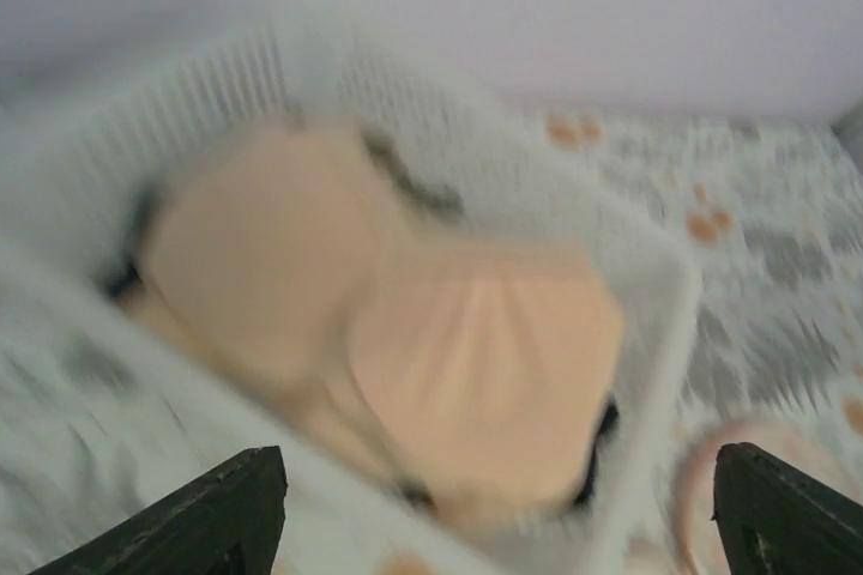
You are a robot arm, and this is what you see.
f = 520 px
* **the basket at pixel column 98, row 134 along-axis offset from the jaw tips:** 19.7 cm
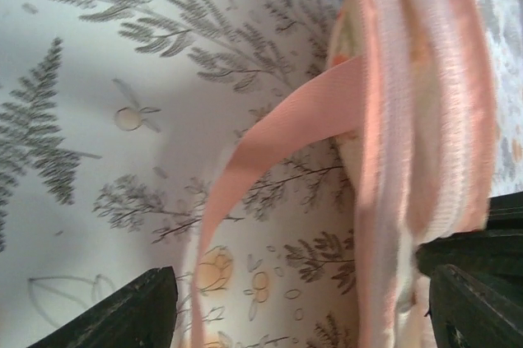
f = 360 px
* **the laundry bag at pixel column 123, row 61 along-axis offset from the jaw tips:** 5.1 cm
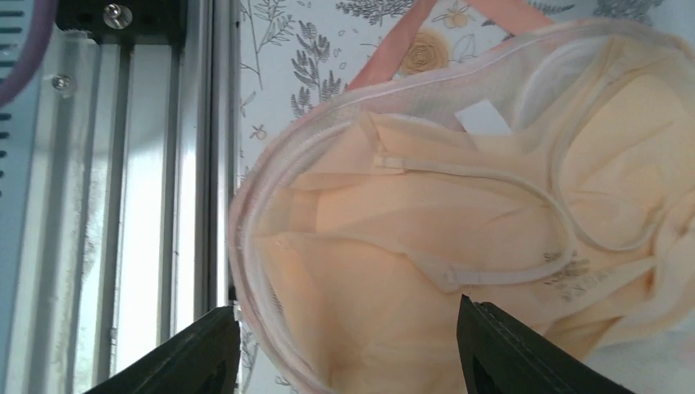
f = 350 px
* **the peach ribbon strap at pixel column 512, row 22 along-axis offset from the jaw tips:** 21.7 cm
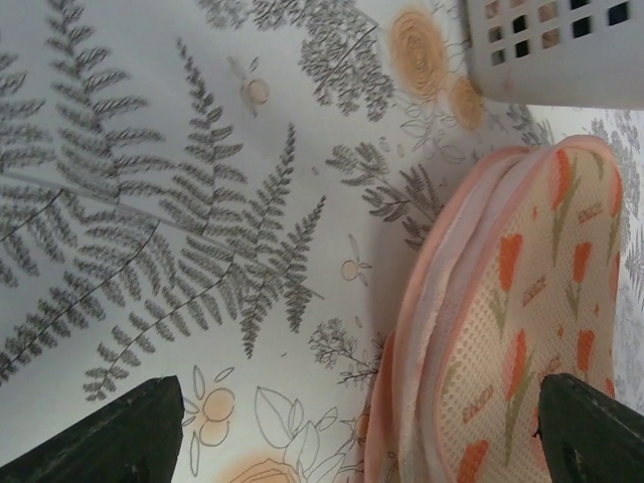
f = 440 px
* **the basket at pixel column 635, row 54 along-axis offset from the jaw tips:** 10.3 cm
